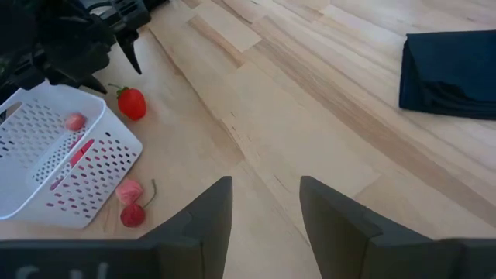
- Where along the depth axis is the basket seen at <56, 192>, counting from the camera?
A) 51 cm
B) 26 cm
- B
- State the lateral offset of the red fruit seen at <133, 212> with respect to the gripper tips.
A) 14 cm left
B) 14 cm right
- A
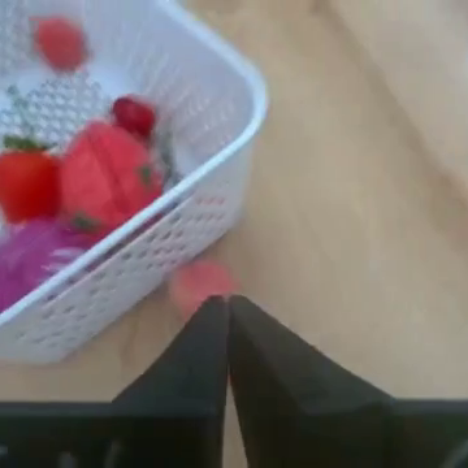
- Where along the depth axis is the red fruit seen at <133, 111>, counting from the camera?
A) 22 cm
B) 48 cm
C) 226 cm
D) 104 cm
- A
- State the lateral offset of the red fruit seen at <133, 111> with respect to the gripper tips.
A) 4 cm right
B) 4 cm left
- B
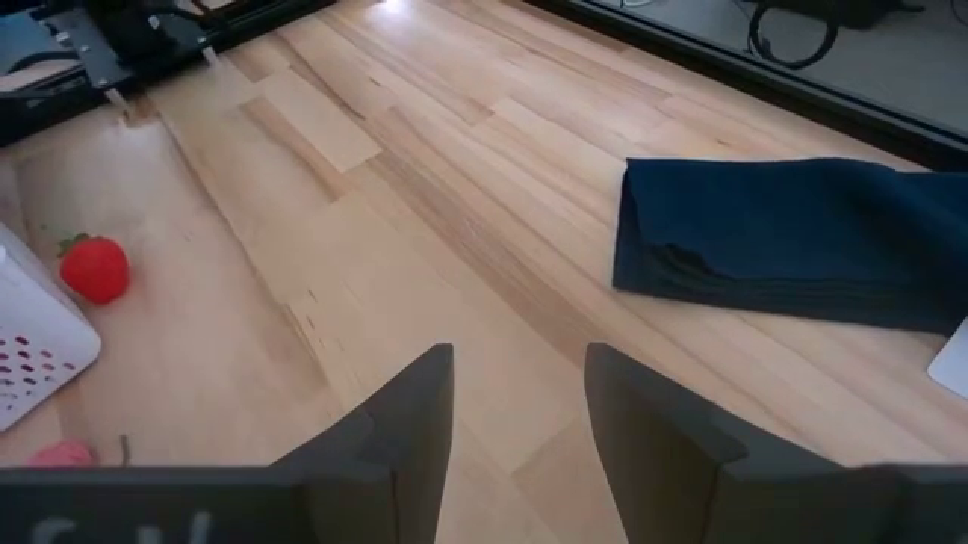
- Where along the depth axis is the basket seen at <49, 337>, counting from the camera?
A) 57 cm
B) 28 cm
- B
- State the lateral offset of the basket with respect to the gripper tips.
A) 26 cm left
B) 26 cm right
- A
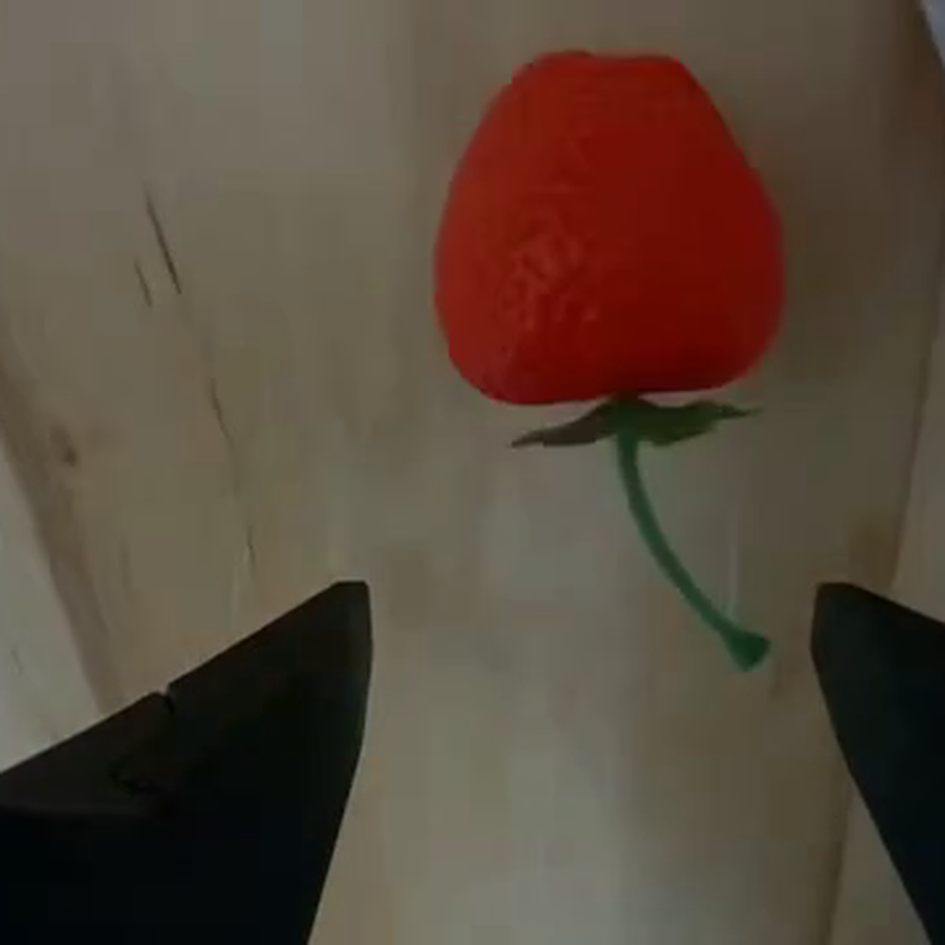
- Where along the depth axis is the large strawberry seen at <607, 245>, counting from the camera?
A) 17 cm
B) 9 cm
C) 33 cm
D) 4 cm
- B
